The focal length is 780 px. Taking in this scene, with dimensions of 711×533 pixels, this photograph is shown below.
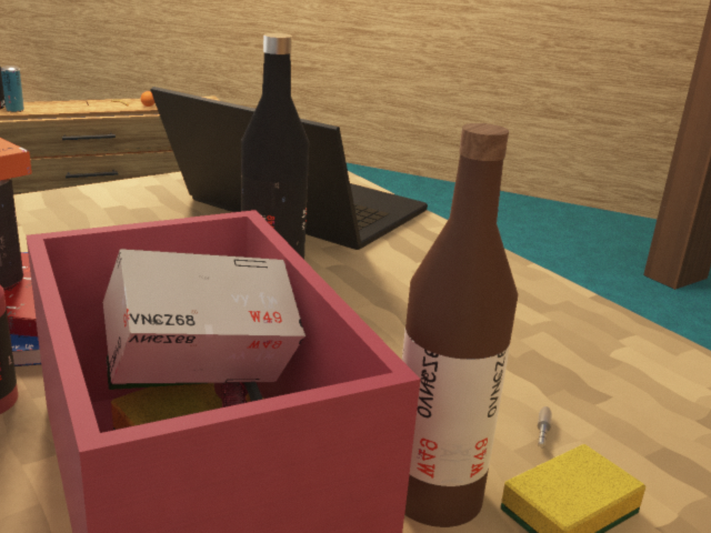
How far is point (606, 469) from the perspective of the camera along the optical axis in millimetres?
634

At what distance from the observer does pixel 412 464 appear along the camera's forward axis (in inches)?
23.12

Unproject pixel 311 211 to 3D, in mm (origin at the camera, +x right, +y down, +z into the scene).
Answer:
(-61, -76, 1070)

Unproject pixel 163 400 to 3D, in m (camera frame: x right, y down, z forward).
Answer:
(-0.164, 0.115, 0.661)

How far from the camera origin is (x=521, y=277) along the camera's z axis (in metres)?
1.029

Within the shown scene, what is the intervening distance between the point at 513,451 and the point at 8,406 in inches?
17.89

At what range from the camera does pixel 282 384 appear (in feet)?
2.206

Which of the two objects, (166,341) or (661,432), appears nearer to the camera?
(166,341)

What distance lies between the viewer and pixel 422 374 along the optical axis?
55.5cm

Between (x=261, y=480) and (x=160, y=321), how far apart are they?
14.4cm

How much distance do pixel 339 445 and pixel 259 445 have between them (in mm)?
53

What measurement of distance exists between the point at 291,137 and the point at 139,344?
37.6cm

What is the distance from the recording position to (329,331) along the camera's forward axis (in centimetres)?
56.2

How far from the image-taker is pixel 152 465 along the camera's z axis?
0.413m

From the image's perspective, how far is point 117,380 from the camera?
0.558m

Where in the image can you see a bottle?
(277,150)

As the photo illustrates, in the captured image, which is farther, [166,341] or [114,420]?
[114,420]
